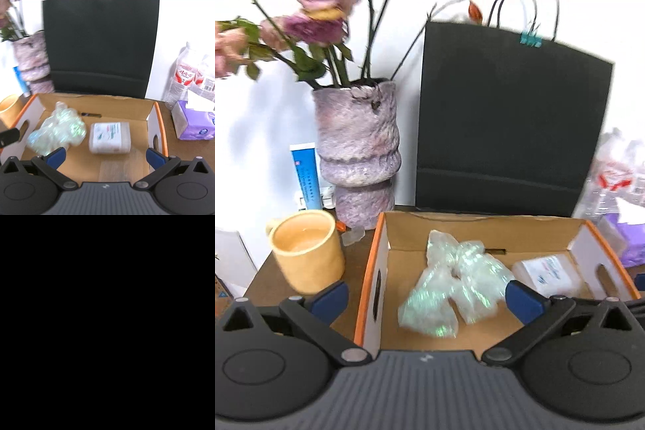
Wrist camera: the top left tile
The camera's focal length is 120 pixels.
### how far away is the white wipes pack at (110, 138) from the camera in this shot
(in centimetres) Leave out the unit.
23.8

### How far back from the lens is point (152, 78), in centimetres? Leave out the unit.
37.8

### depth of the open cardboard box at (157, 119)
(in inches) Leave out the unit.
10.0

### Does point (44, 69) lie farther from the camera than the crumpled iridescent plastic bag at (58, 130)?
yes

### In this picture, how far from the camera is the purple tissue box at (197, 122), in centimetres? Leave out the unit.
24.4

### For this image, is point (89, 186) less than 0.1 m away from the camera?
yes

